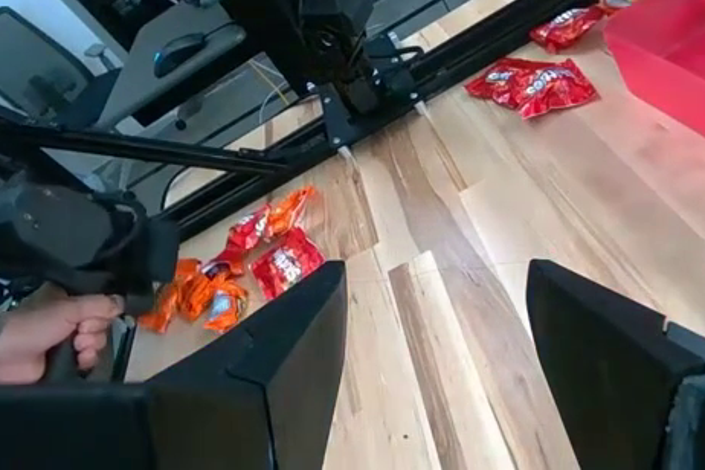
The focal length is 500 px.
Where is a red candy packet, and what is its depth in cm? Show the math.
Location: (290, 261)
Edges: (259, 286), (311, 243)
Apparent span = √((311 − 259)² + (286 − 243)²) = 67 px
True span ≈ 6.9 cm
Depth = focal length × true span / apparent span = 500 × 6.9 / 67 = 51.5 cm
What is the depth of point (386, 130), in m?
0.603
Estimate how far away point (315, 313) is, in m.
0.078
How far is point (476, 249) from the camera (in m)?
0.417
